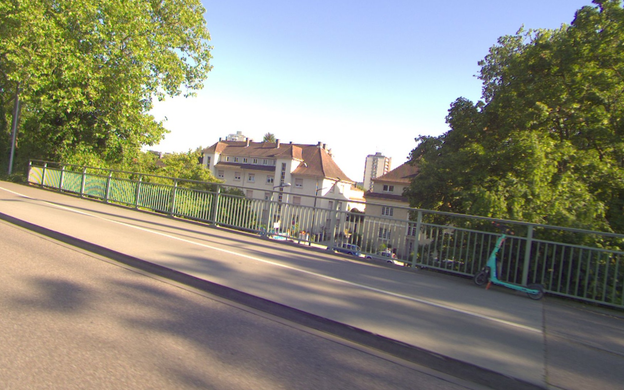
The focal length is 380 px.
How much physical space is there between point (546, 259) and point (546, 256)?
7cm

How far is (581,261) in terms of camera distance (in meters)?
7.20

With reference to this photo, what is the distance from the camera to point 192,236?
9480 mm

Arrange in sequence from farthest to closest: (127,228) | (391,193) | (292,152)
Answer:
1. (292,152)
2. (391,193)
3. (127,228)

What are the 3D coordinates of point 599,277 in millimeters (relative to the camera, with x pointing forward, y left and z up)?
(7100, -5117, -1413)

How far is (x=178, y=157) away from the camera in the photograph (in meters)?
21.4

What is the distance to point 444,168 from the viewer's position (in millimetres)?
15297

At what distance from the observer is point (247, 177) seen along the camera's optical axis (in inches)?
2687

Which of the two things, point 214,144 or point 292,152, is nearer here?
point 292,152

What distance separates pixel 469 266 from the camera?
8.09 metres

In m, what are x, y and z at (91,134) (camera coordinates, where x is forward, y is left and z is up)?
(19.19, 11.51, 3.05)

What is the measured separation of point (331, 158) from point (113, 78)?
2095 inches

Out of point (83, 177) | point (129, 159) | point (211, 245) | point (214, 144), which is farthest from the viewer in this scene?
point (214, 144)

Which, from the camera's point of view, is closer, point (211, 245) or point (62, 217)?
point (211, 245)

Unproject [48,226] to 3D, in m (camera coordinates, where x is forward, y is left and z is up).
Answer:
(8.47, 6.10, -0.69)

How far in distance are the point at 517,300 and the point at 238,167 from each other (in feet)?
212

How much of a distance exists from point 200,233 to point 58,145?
1468 centimetres

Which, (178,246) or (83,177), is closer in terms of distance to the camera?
(178,246)

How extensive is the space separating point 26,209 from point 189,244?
620cm

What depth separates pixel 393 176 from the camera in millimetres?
57067

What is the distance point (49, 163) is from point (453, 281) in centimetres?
1921

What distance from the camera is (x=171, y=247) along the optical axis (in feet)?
25.3

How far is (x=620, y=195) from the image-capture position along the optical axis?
14337 millimetres
